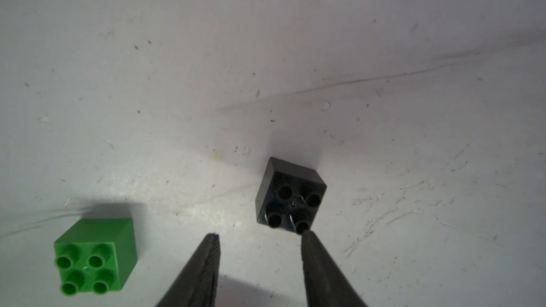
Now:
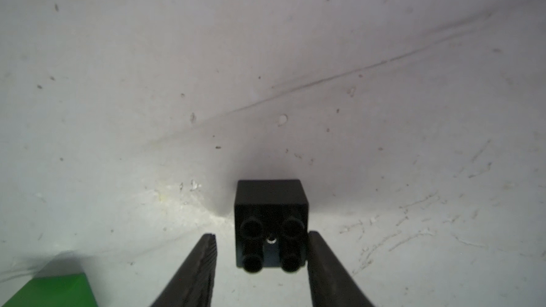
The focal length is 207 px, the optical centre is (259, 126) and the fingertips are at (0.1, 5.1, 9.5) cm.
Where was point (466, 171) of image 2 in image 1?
[449, 166]
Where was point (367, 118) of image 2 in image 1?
[387, 114]
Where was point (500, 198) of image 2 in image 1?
[470, 190]
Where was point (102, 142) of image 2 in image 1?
[178, 102]
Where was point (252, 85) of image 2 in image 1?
[308, 75]
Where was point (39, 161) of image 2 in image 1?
[117, 111]
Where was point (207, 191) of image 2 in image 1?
[255, 156]
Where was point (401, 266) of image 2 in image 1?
[394, 238]
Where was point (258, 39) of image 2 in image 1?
[320, 41]
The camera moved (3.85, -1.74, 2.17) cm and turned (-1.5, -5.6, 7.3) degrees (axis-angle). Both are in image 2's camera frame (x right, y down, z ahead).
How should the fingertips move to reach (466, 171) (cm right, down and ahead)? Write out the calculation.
Match in image 1: (449, 166)
Lens distortion: small
Without the rotation = (449, 166) rotated by (1.5, 5.6, -7.3) degrees = (493, 136)
Shift in y = 136 - 171 = -35 px
Pixels from centre = 136 - 126 = 10 px
Depth = (focal length * move down - pixels from centre * move ahead) / shift = (207 * (-1.74) - 10 * 2.17) / (-35) = (-360.18 - 21.7) / (-35) = -381.88 / (-35) = 10.9 cm
Right of the camera: about 10.9 cm
Down from the camera: about 2.2 cm
Offset = (right, down, depth) - fingertips = (10.9, 2.2, 10.9) - (0.1, 5.1, 9.5) = (10.8, -2.9, 1.4) cm
Between the fingers? no
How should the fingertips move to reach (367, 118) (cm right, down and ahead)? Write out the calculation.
Match in image 1: (387, 114)
Lens distortion: small
Without the rotation = (387, 114) rotated by (1.5, 5.6, -7.3) degrees = (414, 89)
Shift in x = 414 - 367 = 47 px
Pixels from centre = 414 - 259 = 155 px
Depth = (focal length * move right - pixels from centre * move ahead) / shift = (207 * 3.85 - 155 * 2.17) / 47 = (796.95 - 336.35) / 47 = 460.6 / 47 = 9.8 cm
Right of the camera = (x - centre x) * depth / focal length = (367 - 259) * 9.8 / 207 = 5.1 cm
Down from the camera = (y - centre y) * depth / focal length = (118 - 126) * 9.8 / 207 = -0.4 cm
Offset = (right, down, depth) - fingertips = (5.1, -0.4, 9.8) - (0.1, 5.1, 9.5) = (5.0, -5.5, 0.3) cm
Between the fingers? no
